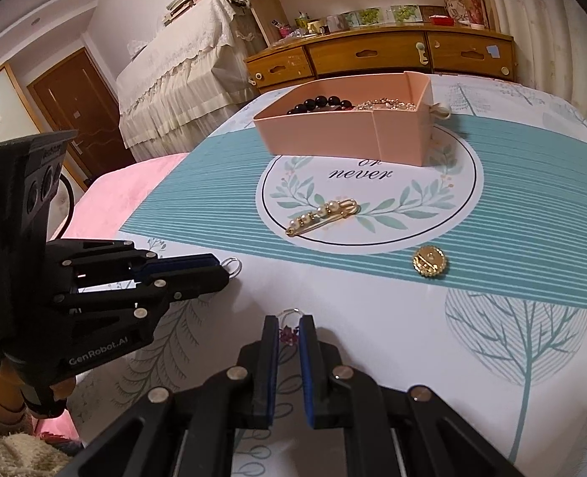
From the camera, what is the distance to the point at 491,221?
0.427 ft

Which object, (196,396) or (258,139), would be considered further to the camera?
(258,139)

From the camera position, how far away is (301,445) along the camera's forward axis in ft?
0.290

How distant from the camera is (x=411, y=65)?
73.6cm

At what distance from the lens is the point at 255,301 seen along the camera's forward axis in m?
0.153

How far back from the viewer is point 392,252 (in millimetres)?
144

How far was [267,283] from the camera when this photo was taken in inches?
6.29

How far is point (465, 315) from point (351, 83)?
294mm

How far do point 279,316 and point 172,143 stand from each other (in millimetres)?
1820

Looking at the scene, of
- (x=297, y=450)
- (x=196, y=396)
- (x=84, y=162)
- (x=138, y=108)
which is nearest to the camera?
(x=196, y=396)

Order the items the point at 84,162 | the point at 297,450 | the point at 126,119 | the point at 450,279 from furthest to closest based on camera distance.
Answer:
the point at 84,162 > the point at 126,119 > the point at 450,279 > the point at 297,450

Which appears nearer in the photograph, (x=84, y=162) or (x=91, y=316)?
(x=91, y=316)

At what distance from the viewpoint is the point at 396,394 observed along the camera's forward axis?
0.067 meters

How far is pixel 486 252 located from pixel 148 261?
21.0cm

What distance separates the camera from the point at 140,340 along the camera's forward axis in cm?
10.1

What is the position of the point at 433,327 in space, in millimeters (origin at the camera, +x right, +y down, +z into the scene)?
(69, 42, 106)

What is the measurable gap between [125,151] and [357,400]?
140.19 inches

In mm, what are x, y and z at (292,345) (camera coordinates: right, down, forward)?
(-1, 56, 126)

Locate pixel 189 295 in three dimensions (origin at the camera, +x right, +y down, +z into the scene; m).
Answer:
(-0.064, 0.034, 0.147)

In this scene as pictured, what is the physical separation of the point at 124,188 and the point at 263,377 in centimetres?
112.6

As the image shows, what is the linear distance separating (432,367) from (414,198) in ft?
0.378

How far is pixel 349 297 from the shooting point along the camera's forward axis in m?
0.135

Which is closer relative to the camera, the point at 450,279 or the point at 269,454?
the point at 269,454
